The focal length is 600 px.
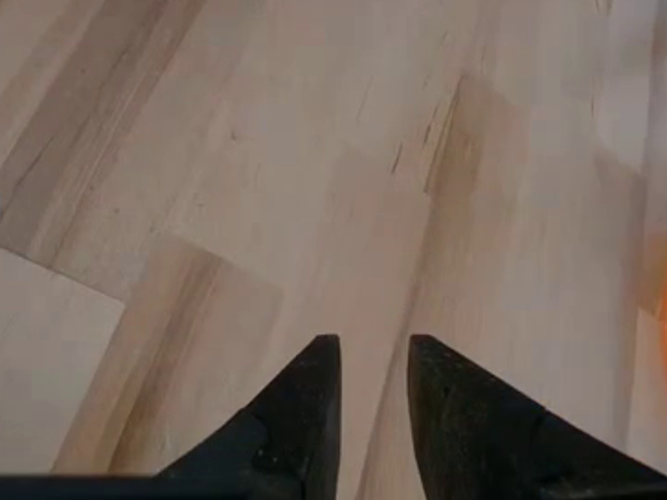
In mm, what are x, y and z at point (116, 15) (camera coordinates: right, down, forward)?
(-70, -75, 191)

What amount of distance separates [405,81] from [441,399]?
19.4cm

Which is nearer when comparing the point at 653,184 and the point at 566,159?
the point at 566,159

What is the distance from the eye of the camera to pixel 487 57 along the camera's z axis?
28.8 cm

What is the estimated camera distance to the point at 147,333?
0.564 ft

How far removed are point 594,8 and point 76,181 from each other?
0.316 metres

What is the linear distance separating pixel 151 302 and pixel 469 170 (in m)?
0.151

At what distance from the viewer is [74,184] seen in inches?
6.74

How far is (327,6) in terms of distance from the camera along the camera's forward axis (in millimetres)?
241

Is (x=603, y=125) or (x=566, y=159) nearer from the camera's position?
(x=566, y=159)

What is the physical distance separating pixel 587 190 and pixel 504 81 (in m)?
0.071

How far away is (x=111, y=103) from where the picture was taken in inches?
7.21

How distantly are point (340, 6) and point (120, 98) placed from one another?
0.105m

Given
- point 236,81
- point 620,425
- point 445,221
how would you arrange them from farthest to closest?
point 620,425, point 445,221, point 236,81

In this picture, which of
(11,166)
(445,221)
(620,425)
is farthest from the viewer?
(620,425)

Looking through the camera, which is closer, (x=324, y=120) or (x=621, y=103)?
(x=324, y=120)

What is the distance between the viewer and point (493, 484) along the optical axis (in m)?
0.067

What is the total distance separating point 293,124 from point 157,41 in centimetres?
5.3

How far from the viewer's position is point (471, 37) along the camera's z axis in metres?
0.284

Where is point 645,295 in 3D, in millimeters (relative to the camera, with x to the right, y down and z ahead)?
(164, 24, 311)

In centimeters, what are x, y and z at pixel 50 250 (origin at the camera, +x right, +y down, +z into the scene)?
(-7.8, 0.0, 16.3)

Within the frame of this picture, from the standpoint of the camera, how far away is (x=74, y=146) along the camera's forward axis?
0.571 ft

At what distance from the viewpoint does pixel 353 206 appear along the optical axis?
223 millimetres
